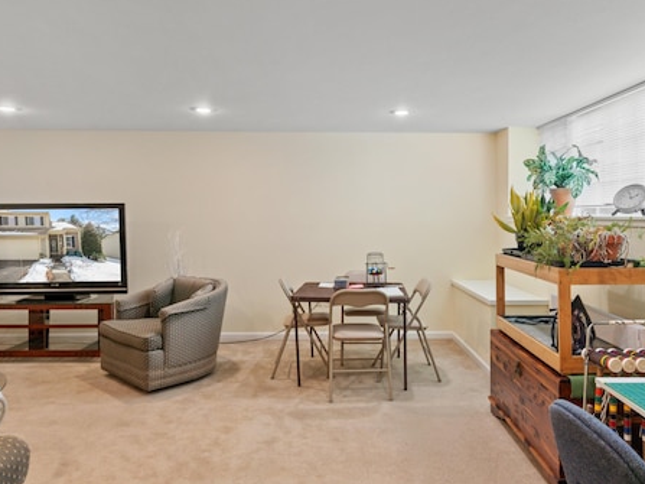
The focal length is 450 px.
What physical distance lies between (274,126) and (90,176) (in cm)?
208

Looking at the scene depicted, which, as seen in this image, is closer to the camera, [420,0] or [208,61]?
[420,0]

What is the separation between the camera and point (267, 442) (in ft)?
8.96

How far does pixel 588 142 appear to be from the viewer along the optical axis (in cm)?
359

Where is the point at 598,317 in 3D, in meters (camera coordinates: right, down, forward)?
(1.65, 0.45, 2.63)

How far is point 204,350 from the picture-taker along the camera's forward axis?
12.4 ft

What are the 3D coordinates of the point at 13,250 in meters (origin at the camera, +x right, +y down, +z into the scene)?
(-3.00, 0.08, 4.62)

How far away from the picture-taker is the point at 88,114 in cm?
411

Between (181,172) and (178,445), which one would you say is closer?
(178,445)

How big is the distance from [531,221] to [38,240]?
176 inches

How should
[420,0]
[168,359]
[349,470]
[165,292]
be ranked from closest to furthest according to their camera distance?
[420,0] → [349,470] → [168,359] → [165,292]

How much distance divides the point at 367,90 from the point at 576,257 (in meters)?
1.81

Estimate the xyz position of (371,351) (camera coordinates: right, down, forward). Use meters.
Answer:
(0.50, 1.08, 4.51)

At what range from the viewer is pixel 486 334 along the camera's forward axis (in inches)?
152

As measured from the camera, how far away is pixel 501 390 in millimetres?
2838

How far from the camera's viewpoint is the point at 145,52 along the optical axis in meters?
2.53

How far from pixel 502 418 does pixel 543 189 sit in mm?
1553

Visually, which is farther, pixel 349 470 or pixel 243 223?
pixel 243 223

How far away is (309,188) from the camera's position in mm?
4885

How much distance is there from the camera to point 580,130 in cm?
370

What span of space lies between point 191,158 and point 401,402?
10.8 ft

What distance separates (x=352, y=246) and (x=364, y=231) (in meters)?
0.20

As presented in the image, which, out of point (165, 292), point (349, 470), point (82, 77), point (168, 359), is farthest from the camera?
point (165, 292)
